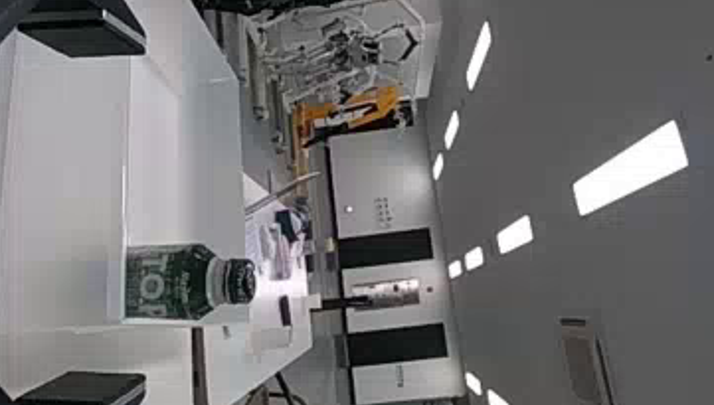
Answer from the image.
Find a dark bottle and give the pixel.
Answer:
(188, 281)
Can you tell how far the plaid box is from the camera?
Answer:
No plaid box visible
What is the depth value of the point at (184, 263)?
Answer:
30 centimeters
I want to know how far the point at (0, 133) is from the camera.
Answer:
29 centimeters
